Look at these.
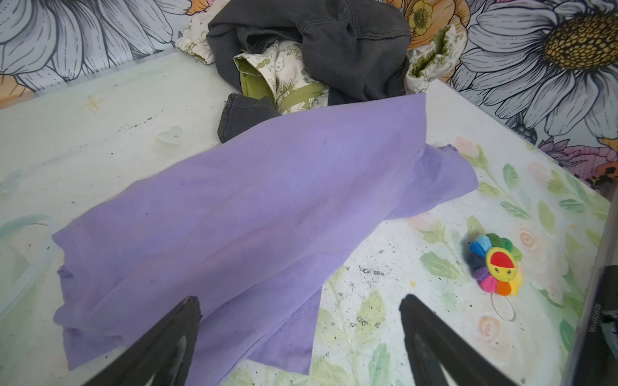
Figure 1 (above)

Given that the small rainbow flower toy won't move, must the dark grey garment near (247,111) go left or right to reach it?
right
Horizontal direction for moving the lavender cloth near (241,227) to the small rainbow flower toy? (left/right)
right
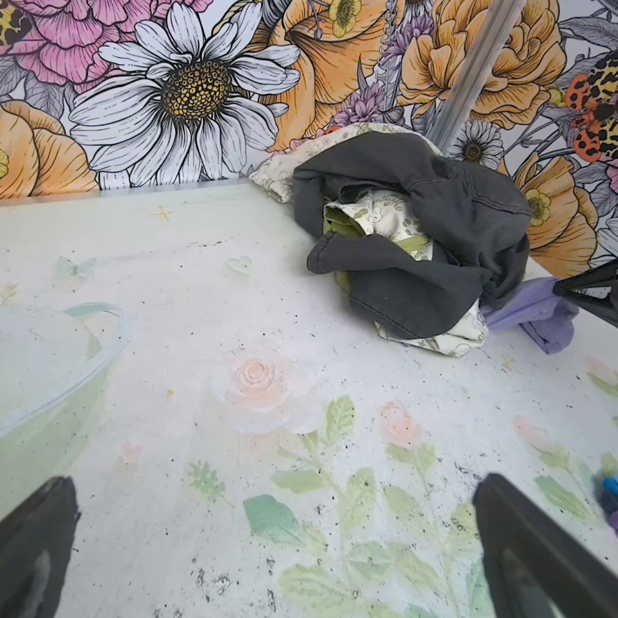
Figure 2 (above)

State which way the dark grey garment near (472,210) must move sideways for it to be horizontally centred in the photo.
left
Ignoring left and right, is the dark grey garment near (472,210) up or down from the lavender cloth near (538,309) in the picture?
up
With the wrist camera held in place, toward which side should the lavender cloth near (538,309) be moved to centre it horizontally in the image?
left
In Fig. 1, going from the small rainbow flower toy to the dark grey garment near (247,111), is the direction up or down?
up
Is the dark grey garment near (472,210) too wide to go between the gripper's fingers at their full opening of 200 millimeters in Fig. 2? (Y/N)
Y.
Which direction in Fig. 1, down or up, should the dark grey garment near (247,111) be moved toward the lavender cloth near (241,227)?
down
